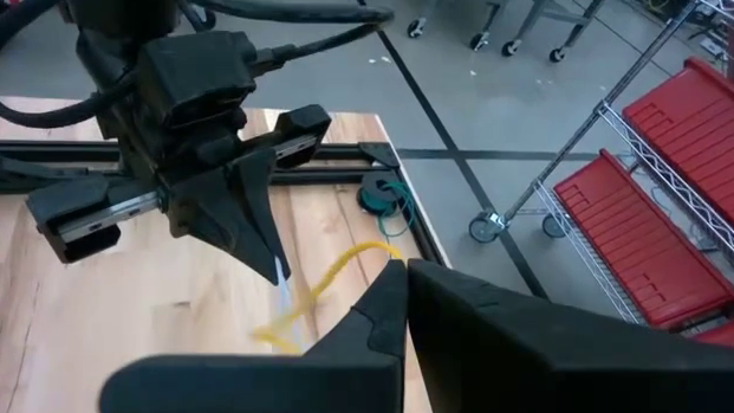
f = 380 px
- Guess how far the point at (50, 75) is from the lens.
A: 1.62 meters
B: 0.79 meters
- A
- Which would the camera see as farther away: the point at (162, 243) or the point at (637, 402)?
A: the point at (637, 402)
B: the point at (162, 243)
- B
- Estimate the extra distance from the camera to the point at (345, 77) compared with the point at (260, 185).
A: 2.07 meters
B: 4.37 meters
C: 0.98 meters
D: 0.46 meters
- A
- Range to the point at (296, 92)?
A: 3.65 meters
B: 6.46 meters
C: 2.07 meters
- C
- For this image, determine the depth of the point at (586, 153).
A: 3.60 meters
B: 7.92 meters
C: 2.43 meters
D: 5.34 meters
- C
